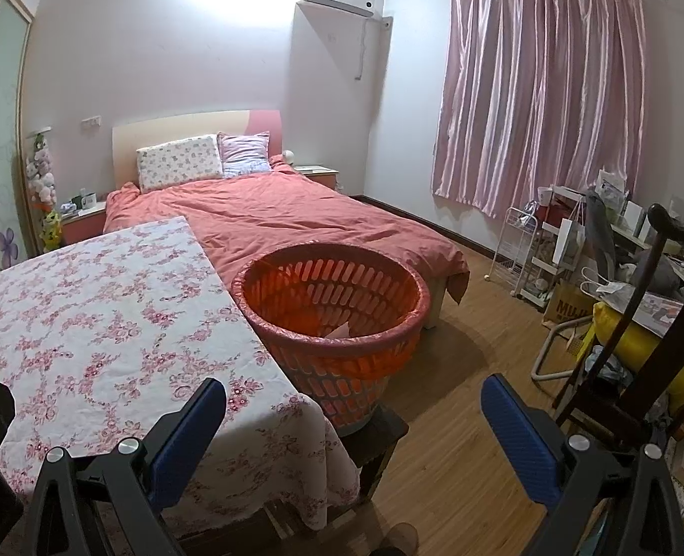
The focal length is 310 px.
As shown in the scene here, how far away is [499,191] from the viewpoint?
81.50 inches

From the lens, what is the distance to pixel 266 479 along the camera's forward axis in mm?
237

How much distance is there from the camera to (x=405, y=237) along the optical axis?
1.265 m

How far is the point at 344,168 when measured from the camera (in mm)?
3162

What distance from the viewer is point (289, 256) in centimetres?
51.8

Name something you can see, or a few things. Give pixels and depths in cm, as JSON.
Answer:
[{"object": "round orange slotted plastic basket", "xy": [331, 301], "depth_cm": 57.2}]

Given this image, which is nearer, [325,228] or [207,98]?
[325,228]

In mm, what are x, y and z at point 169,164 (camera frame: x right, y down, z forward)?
(-1256, -832, 1902)

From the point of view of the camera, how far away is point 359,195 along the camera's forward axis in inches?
135.12

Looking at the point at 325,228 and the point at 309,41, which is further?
the point at 309,41

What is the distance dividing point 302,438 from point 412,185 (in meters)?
2.940

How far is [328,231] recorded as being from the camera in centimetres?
126.8

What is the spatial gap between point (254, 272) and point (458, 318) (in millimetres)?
1381

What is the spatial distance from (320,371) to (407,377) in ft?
3.142

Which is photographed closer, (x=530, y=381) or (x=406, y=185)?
(x=530, y=381)

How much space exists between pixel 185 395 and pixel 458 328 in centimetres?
148.5

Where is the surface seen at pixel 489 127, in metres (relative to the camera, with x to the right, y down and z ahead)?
(1.131, -1.192, 2.027)

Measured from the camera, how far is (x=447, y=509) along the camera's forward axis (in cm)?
69.6
